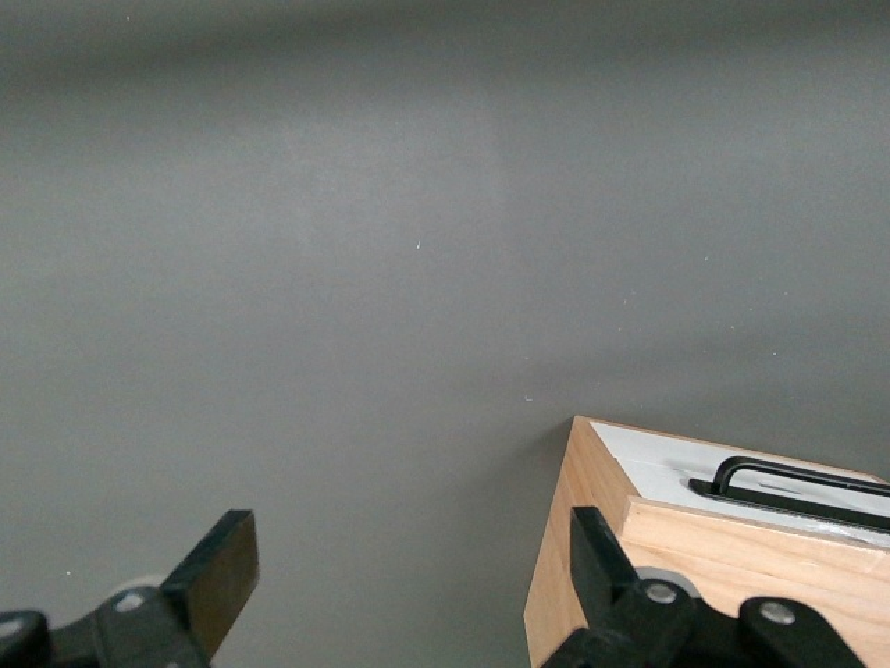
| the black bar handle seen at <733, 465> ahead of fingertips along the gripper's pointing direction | 27 centimeters. |
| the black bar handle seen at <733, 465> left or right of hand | Right. |
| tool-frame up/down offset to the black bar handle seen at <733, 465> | Down by 6 centimeters. |
